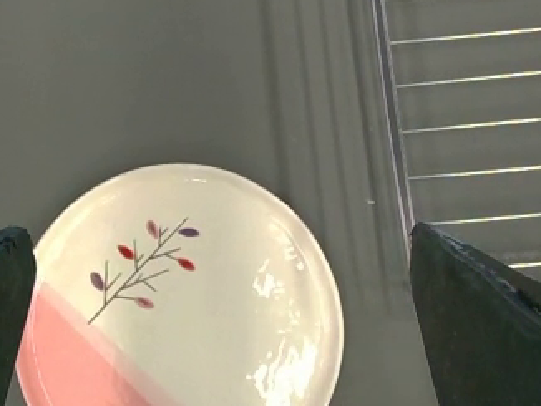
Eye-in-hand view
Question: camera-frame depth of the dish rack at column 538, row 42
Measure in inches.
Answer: About 18 inches.

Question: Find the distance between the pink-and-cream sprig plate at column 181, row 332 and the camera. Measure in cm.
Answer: About 42 centimetres.

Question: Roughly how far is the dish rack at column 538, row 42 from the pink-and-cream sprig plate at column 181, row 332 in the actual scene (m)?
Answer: About 0.31 metres.

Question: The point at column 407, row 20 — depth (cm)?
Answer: About 45 centimetres.

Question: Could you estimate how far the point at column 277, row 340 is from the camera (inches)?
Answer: About 16 inches.

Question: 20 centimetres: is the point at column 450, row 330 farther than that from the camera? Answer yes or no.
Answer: No.

